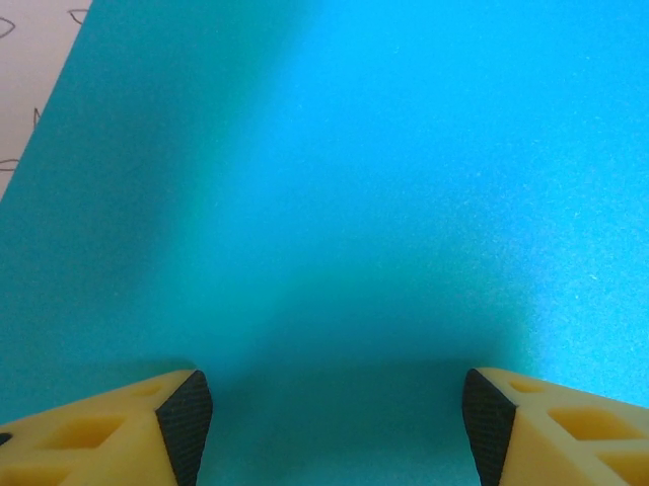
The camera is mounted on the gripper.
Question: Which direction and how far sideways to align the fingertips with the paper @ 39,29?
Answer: Left 6.8 cm

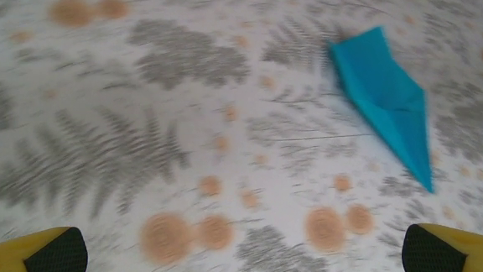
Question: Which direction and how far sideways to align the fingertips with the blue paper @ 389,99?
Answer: Right 17.9 cm

